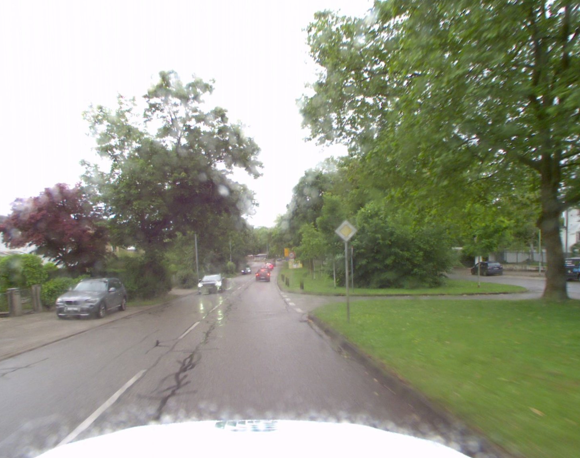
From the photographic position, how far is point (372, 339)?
7333 millimetres

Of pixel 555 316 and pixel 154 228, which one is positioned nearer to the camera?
pixel 555 316

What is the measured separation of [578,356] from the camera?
5.92 meters

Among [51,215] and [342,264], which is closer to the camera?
[51,215]

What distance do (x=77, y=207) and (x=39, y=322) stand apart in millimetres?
10248

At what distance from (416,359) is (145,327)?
822cm

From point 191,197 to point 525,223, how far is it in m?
16.2

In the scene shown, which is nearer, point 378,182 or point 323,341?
point 323,341

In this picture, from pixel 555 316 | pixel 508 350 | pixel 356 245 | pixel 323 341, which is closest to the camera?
pixel 508 350

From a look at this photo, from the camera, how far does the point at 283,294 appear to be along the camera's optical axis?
25.0 metres

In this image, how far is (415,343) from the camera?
278 inches

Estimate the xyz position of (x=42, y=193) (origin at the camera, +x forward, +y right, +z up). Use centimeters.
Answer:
(1974, -1339, 192)

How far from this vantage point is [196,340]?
27.1ft

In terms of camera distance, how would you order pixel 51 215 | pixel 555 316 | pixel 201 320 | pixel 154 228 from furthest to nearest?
pixel 154 228, pixel 51 215, pixel 201 320, pixel 555 316

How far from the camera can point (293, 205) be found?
2688 inches

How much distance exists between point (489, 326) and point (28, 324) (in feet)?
45.3

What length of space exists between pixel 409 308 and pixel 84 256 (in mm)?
17997

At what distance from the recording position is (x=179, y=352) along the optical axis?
7.08 meters

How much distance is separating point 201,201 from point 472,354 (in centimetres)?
1839

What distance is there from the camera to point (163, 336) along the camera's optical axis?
9.02 meters

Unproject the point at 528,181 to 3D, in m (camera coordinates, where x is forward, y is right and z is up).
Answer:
(19.20, 10.42, 1.96)

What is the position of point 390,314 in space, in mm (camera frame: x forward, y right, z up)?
(10992, 2698, -2373)

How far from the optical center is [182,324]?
11.0 metres
